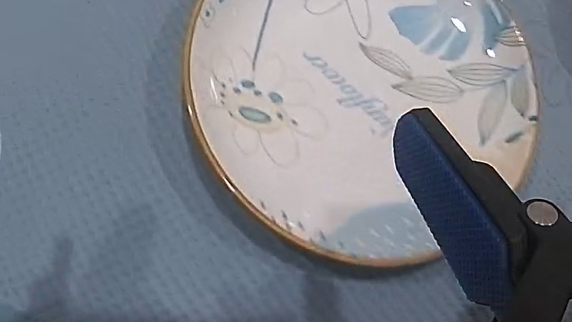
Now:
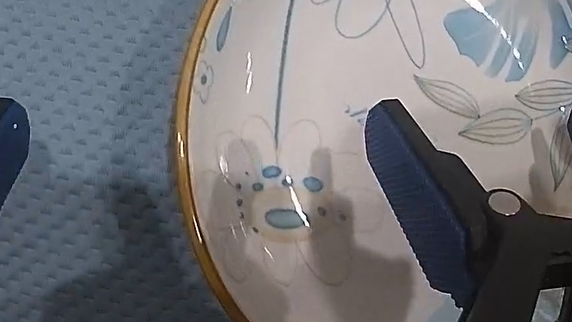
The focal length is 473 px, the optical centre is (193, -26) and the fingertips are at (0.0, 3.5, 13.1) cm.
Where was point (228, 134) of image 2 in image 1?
[221, 54]
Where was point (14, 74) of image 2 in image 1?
[95, 17]
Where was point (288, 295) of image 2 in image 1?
[250, 162]
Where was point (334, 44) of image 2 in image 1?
[302, 16]
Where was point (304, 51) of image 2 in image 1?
[281, 17]
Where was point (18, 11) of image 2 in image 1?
out of view
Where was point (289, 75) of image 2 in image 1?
[268, 30]
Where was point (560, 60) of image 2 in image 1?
[490, 48]
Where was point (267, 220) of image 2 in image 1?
[240, 112]
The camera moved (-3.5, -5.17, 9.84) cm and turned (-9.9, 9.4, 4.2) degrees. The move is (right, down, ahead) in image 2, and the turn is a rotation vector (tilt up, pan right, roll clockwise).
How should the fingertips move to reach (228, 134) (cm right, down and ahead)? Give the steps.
Match in image 1: (221, 54)
Lens distortion: small
Without the rotation = (221, 54) rotated by (9.9, -9.4, -4.2) degrees = (146, -28)
Parallax in y = -28 - 134 = -162 px
Pixels from centre = -28 - (-26) = -2 px
Depth = (focal length * move down - pixels from centre * move ahead) / parallax = (473 * (-5.17) - (-2) * 9.84) / (-162) = (-2445.41 - (-19.68)) / (-162) = -2425.73 / (-162) = 15.0 cm
Right of the camera ≈ 1.2 cm
Down from the camera ≈ 5.3 cm
Offset = (right, down, depth) - fingertips = (1.2, 5.3, 15.0) - (0.0, 3.5, 13.1) = (1.2, 1.8, 1.9) cm
Between the fingers? no
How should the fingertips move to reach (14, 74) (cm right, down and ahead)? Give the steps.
Match in image 1: (95, 17)
Lens distortion: significant, but it mostly cancels in the depth
Without the rotation = (95, 17) rotated by (9.9, -9.4, -4.2) degrees = (11, -55)
Parallax in y = -55 - 74 = -129 px
Pixels from centre = -55 - (-26) = -29 px
Depth = (focal length * move down - pixels from centre * move ahead) / parallax = (473 * (-5.17) - (-29) * 9.84) / (-129) = (-2445.41 - (-285.36)) / (-129) = -2160.05 / (-129) = 16.7 cm
Right of the camera ≈ -6.8 cm
Down from the camera ≈ 3.8 cm
Offset = (right, down, depth) - fingertips = (-6.8, 3.8, 16.7) - (0.0, 3.5, 13.1) = (-6.8, 0.3, 3.6) cm
Between the fingers? no
